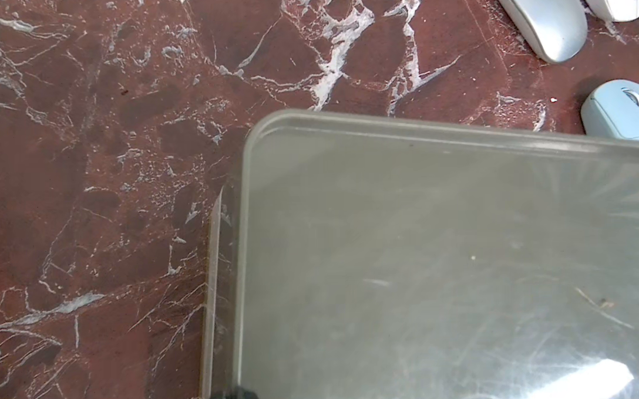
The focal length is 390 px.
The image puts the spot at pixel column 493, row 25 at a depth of 40.7 cm.
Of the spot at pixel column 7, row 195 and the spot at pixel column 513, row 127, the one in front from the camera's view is the spot at pixel column 7, row 195.
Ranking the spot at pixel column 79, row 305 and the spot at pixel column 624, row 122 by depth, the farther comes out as the spot at pixel column 624, row 122.
